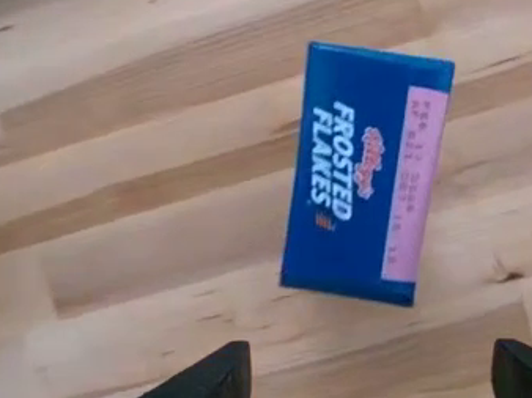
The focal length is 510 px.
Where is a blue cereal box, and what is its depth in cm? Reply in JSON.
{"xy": [376, 92], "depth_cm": 14.2}
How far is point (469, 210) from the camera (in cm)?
26.9
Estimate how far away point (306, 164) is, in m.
0.14
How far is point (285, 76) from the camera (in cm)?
26.4
